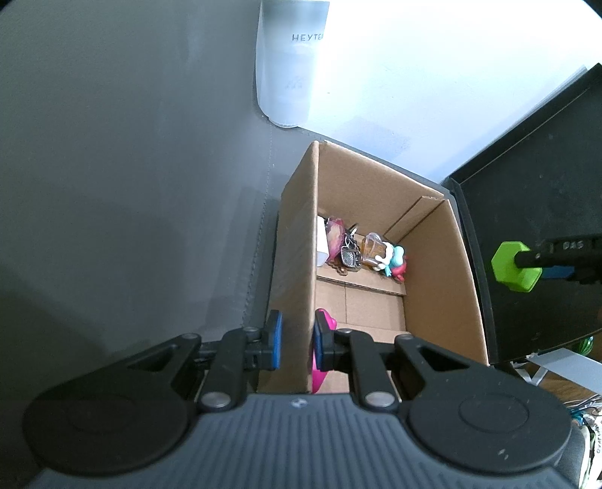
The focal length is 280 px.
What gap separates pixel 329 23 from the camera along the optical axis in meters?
0.212

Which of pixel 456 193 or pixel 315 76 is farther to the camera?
pixel 456 193

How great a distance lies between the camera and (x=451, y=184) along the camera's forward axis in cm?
40.8

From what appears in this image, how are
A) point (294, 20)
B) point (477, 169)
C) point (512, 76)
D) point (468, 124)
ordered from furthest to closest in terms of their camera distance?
1. point (477, 169)
2. point (468, 124)
3. point (512, 76)
4. point (294, 20)

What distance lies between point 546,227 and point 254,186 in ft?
1.217

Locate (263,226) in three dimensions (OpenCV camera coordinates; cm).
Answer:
(-3.8, -2.4, 22.3)

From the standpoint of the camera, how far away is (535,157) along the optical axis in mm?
302

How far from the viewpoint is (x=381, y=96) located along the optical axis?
0.295 metres

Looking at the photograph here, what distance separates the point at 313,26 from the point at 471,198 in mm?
359

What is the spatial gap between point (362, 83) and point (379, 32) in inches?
2.77

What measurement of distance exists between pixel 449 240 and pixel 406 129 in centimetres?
20.4

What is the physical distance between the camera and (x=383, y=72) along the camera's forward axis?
26.5 centimetres

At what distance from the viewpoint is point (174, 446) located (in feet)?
0.144

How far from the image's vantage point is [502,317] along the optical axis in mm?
318

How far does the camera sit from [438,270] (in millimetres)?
213

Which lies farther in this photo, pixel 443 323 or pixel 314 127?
pixel 314 127

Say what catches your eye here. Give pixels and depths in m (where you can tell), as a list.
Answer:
- frosted white container [288,64]: 0.219 m
- small amber bottle [373,246]
- open cardboard box [297,241]

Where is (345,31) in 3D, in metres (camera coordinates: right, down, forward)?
(0.035, -0.231, 0.221)
